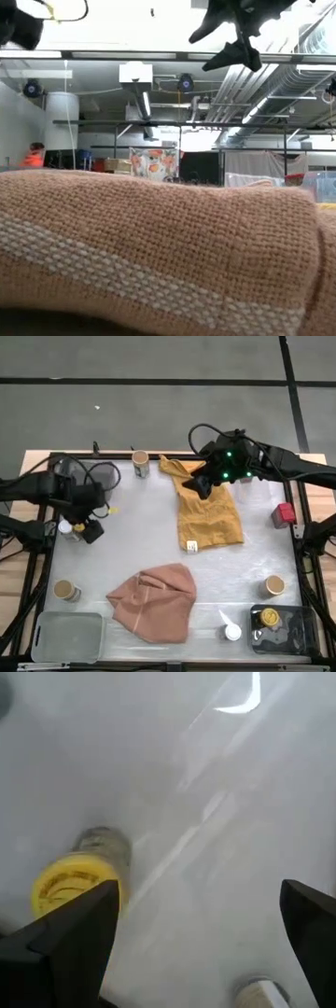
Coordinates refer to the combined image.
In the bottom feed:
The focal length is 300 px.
With 100 millimetres more along my pointing direction, would I still be short of the yellow-lidded jar seen at (71, 882)? Answer yes or no.
no
In order to align with the yellow-lidded jar seen at (71, 882), should the arm translate left or right?
left
